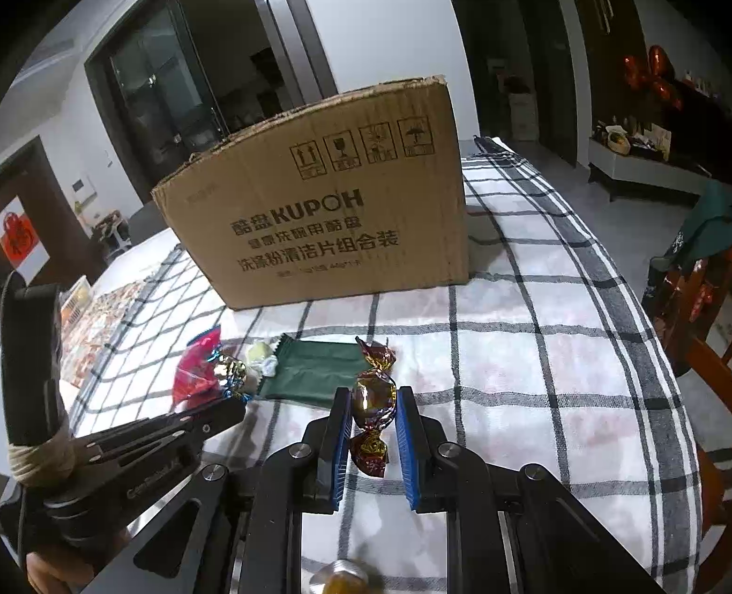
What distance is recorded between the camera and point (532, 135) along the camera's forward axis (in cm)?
249.1

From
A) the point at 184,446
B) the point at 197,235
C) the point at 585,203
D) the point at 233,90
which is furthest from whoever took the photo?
the point at 233,90

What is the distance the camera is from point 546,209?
26.6 cm

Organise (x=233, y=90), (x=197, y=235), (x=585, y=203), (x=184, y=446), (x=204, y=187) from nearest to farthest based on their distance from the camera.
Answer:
(x=184, y=446) < (x=204, y=187) < (x=197, y=235) < (x=585, y=203) < (x=233, y=90)

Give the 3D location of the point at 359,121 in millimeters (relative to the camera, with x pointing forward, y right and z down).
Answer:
(137, -4, -97)

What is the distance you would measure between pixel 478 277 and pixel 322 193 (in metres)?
0.14

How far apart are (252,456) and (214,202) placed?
0.18 m

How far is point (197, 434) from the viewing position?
0.12 metres

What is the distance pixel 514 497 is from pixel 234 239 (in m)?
0.23

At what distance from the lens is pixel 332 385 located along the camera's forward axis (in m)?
0.17

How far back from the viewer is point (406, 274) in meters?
0.22

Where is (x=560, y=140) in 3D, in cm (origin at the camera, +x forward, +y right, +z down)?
(201.8, 184.6, -155.8)

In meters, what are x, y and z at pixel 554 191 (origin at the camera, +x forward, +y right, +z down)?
(0.281, 0.226, -0.133)

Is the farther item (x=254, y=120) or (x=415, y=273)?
(x=254, y=120)

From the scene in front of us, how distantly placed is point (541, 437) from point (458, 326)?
94 mm

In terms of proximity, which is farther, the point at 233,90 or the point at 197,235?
the point at 233,90

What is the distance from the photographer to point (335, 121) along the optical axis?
0.14 m

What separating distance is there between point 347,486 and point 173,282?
0.43m

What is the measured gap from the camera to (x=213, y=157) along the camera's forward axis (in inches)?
6.16

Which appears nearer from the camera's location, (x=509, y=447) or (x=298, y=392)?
(x=509, y=447)

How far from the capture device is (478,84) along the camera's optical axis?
237.7cm

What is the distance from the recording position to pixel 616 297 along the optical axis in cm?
16.1

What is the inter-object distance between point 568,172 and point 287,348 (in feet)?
8.60
